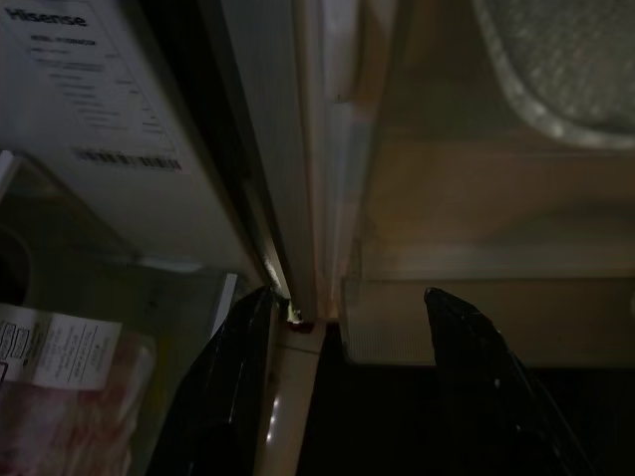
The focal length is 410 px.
Can you estimate how far the spot at (491, 333) is from the spot at (190, 147)? Give it in centimeters.
19.1 centimeters
How far apart, point to point, are the spot at (80, 148) and the spot at (538, 435)? Give it in centimeters.
25.8 centimeters
How much distance separates the camera from the spot at (257, 326)? Give it in centimeters.
9.1 centimeters
Range to the spot at (190, 147)? Give it in centimeters.
22.6 centimeters
How far back from the lens is the spot at (538, 435)? Give it in centimeters.
6.4 centimeters
